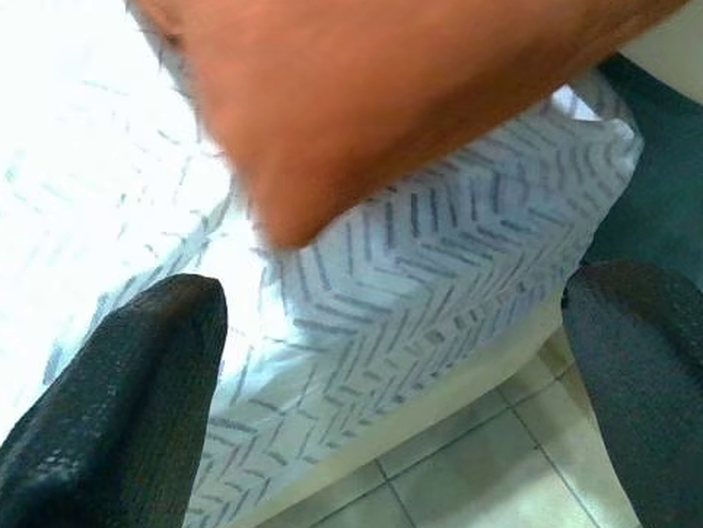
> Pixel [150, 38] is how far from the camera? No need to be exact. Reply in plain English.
Estimated at 16 inches.
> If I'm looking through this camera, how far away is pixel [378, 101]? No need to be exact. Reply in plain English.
Its depth is about 8 inches.
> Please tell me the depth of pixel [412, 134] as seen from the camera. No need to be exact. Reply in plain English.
Looks like 9 inches.
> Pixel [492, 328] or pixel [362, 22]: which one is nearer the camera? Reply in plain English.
The nearer one is pixel [362, 22].
